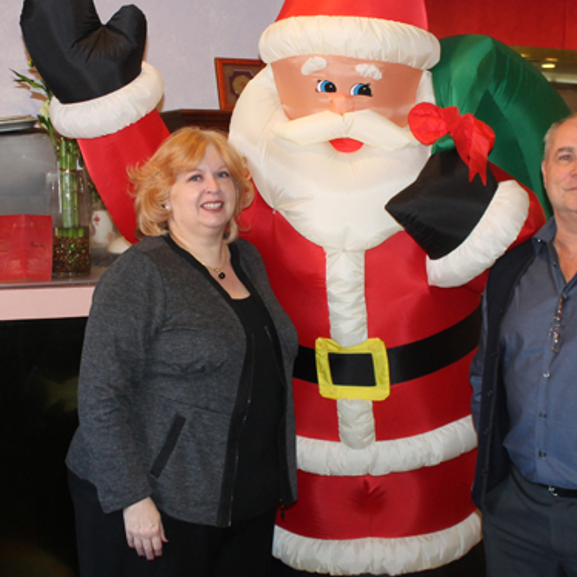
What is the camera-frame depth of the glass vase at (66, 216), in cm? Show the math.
Opposite edges: (67, 170), (74, 275)
True span across the view ≈ 32.9 cm
Apparent span = √((74 − 67)² + (275 − 170)²) = 105 px
Focal length ≈ 690 px
Distance = focal length × true span ÷ apparent span = 690 × 32.9 ÷ 105 = 216.2 cm
